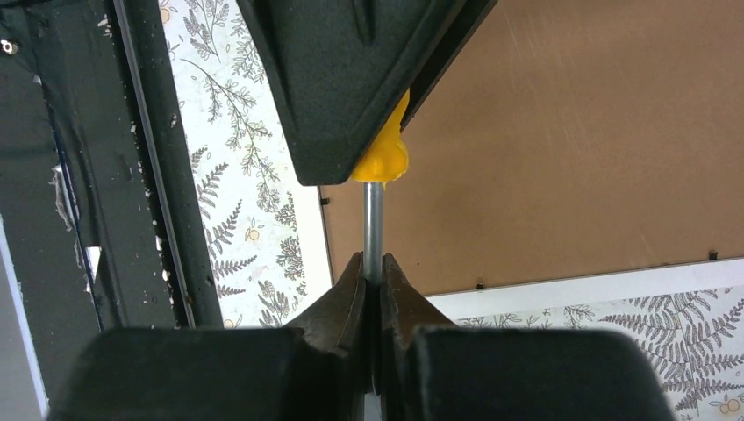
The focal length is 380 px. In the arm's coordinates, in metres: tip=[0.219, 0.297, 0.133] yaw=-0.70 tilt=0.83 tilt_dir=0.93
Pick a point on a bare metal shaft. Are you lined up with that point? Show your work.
Bare metal shaft: pixel (373, 188)
Going straight down, the gripper lands at: (386, 235)
Offset right in the picture ≈ 0.004 m
Offset up in the picture ≈ 0.028 m
Picture right, in the arm's axes = (cos(yaw), sin(yaw)) = (cos(-0.70), sin(-0.70)) = (0.765, -0.644)
Picture up, in the arm's axes = (-sin(yaw), cos(yaw)) = (0.644, 0.765)
Move = offset right * picture right + offset up * picture up = 0.004 * (0.765, -0.644) + 0.028 * (0.644, 0.765) = (0.021, 0.019) m
Goal = tip + move = (0.219, 0.297) + (0.021, 0.019) = (0.240, 0.316) m
Length of the move = sqrt(0.021^2 + 0.019^2) = 0.028 m
Lined up (within 0.02 m)? 0.028 >= 0.02, so no
